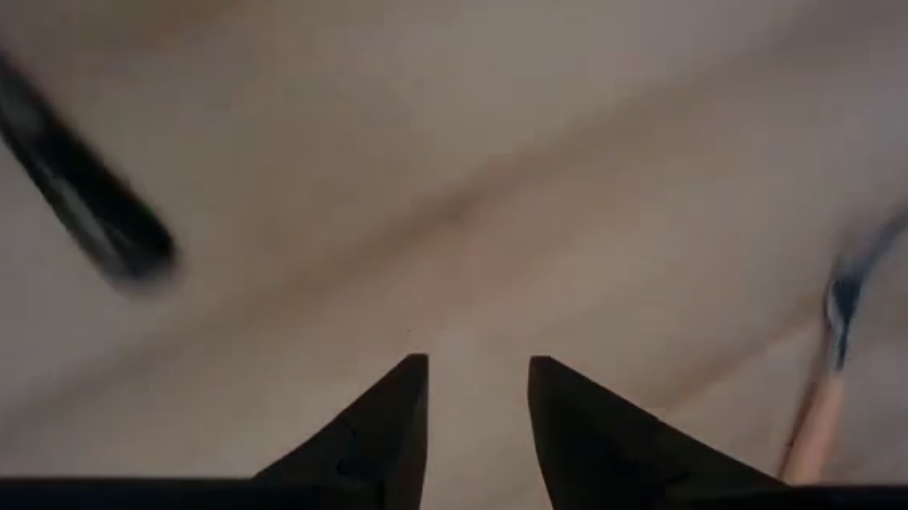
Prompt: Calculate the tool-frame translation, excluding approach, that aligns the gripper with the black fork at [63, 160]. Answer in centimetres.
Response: Move 10.2 centimetres left and 4.3 centimetres up.

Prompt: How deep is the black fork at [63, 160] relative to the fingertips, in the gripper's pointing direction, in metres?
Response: The black fork at [63, 160]: 0.032 metres.

